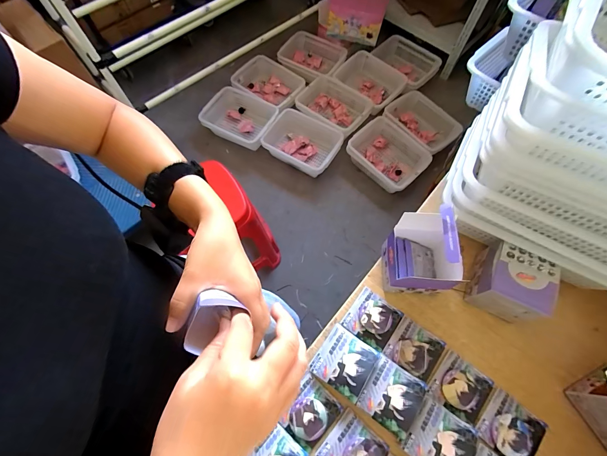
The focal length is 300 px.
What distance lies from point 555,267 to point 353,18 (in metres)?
1.623

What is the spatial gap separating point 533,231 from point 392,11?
1.935m

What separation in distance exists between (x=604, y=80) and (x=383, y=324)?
413mm

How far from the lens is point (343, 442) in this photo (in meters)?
0.445

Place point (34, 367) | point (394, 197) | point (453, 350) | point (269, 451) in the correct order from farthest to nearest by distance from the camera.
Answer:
point (394, 197)
point (453, 350)
point (269, 451)
point (34, 367)

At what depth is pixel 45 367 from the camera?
0.158 metres

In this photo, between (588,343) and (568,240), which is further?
(588,343)

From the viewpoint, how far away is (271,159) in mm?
1522

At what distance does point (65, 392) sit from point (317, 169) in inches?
52.19

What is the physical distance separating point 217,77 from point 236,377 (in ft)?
6.398

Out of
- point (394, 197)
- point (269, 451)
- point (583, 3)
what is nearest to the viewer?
point (583, 3)

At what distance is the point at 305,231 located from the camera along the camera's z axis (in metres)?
1.377

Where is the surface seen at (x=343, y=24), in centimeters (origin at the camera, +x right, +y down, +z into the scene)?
(22.3, -112.0, 162.7)

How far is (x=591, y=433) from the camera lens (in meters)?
0.464

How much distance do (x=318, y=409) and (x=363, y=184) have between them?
1.159 m

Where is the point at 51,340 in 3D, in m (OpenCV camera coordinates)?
(-0.139, 0.062, 0.164)

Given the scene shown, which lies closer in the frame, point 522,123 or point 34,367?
point 34,367

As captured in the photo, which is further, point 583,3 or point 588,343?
point 588,343

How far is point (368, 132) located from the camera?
152.5cm

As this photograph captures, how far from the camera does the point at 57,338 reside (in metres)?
0.166

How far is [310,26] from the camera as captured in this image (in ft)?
5.778

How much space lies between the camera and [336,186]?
1471 mm

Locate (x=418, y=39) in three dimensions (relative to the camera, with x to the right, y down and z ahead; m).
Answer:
(0.674, -1.108, 1.736)
